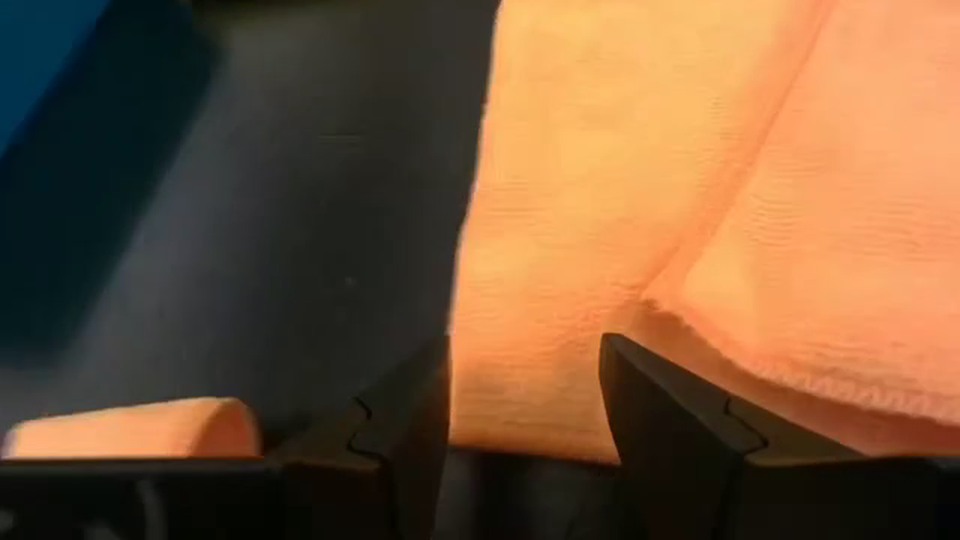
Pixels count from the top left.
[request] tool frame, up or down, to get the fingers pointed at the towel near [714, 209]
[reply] up
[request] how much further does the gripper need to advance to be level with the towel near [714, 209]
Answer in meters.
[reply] 0.029
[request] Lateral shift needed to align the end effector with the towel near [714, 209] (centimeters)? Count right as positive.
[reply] 5.0
